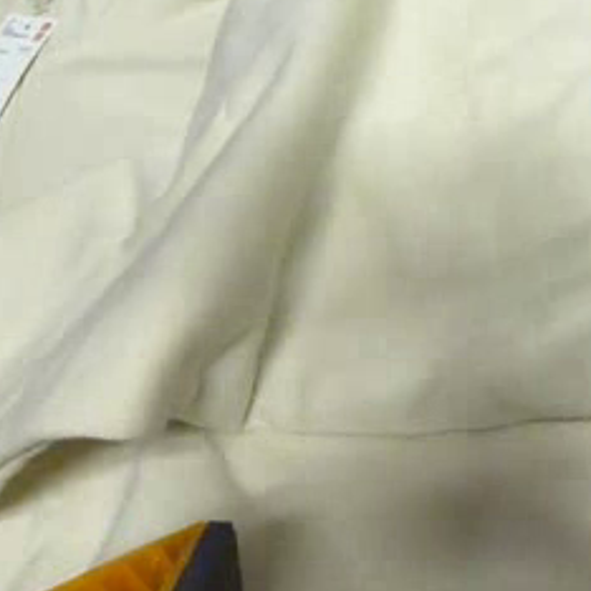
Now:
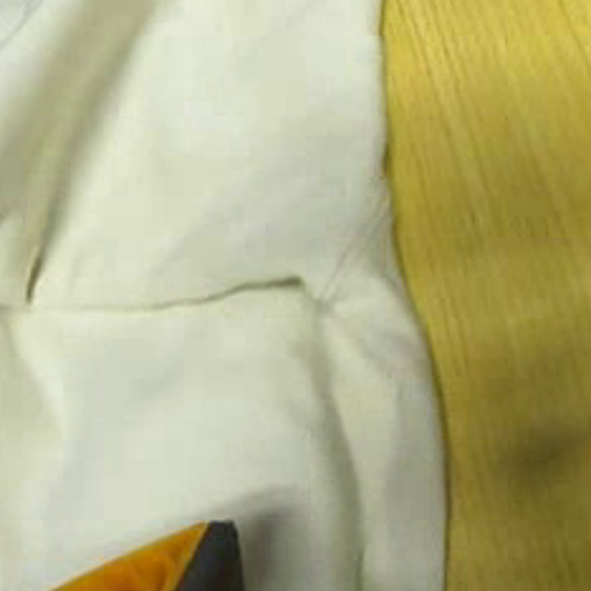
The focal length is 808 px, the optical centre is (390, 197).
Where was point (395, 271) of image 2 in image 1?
out of view
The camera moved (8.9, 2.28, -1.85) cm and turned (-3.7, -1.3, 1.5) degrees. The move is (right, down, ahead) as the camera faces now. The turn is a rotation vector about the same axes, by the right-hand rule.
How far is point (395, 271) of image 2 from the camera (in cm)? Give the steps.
In image 1: out of view, so can't triangulate
Depth ≈ 22.8 cm
